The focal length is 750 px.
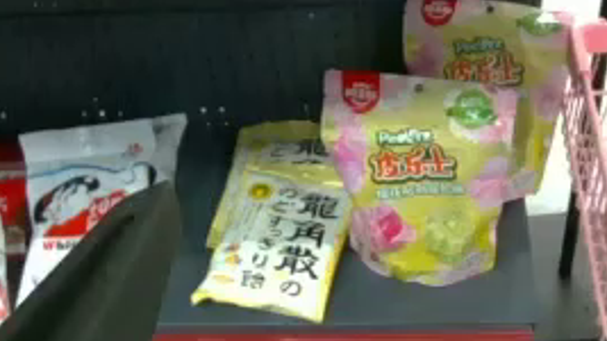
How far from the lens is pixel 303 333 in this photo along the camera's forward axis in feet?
2.329

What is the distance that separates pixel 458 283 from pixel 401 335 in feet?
0.258

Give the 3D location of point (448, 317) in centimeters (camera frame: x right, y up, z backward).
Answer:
(14.0, -14.1, -69.4)

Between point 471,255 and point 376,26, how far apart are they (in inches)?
10.74

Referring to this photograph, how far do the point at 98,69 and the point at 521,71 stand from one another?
477 mm

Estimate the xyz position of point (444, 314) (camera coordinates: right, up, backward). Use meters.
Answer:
(0.136, -0.140, -0.697)

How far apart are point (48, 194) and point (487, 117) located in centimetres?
46.5

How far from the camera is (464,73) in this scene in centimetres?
75.1

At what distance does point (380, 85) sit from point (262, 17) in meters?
0.217

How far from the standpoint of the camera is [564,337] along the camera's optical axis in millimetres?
1227

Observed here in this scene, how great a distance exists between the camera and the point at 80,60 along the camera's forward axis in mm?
896

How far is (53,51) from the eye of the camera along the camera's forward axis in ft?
2.925

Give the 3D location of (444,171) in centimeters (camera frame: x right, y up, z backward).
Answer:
(12.6, -0.2, -65.4)

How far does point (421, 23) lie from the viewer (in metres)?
0.756

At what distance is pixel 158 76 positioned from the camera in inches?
35.27

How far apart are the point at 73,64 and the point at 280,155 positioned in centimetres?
25.9

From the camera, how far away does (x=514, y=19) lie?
732mm

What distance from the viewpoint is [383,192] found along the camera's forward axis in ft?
2.248
